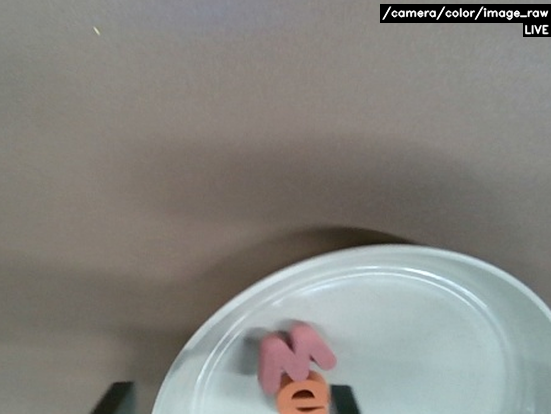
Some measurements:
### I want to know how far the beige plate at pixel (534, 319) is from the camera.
8.2 inches

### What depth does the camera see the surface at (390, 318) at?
8.5 inches

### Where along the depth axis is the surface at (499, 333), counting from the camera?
8.6 inches

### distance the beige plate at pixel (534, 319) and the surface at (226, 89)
6.5 inches

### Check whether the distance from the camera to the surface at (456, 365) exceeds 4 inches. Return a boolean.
true

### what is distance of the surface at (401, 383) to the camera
9.0 inches

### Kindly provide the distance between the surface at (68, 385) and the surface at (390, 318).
6.0 inches

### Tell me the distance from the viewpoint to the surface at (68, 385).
8.5 inches

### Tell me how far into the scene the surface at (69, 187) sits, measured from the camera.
7.5 inches

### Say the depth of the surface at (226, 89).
7.4 inches

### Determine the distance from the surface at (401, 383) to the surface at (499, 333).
2.0 inches

